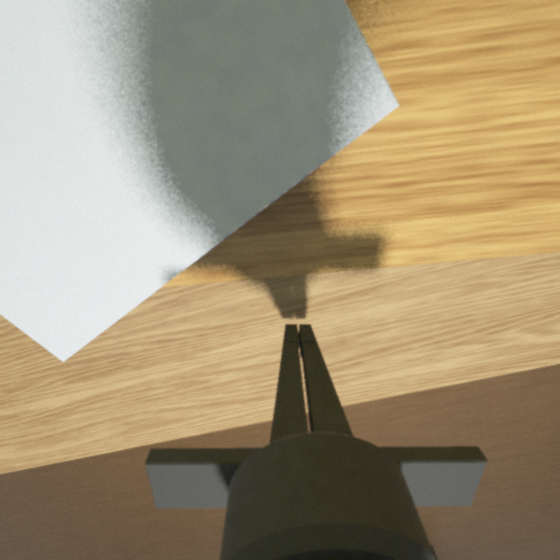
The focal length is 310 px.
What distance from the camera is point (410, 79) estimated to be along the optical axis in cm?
14.3

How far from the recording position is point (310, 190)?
6.49 inches

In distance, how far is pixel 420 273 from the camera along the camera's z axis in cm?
18.8

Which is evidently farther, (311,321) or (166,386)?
(166,386)

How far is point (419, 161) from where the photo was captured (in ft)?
0.518

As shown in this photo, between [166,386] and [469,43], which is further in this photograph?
[166,386]

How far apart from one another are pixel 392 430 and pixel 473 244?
151.2 cm

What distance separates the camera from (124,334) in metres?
0.210

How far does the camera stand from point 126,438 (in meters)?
0.255

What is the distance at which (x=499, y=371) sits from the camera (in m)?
0.220

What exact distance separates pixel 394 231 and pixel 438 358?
0.102m

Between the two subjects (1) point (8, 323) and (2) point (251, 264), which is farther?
(1) point (8, 323)

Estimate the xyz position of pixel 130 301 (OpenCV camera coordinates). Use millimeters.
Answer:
(-77, 11, 160)

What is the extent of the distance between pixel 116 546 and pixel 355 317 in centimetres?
257.9

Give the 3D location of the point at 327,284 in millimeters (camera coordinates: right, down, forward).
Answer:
(29, 3, 192)

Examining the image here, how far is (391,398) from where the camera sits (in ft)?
4.451

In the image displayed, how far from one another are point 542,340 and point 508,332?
0.025 m
